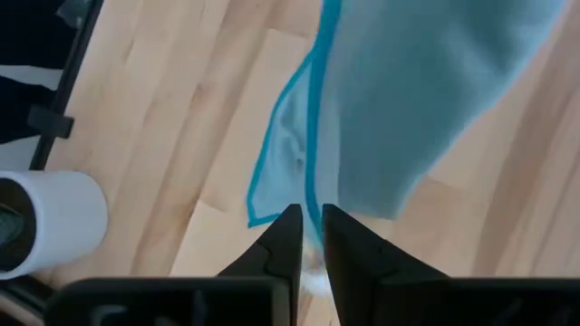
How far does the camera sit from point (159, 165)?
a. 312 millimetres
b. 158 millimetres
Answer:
a.
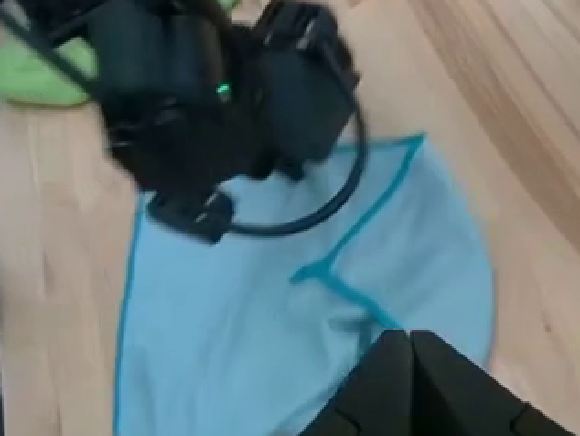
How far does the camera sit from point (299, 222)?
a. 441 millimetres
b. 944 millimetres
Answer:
a.
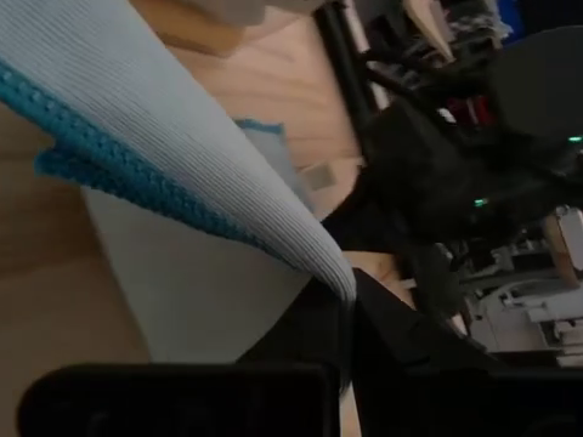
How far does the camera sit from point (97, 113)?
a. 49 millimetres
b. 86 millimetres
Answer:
b.
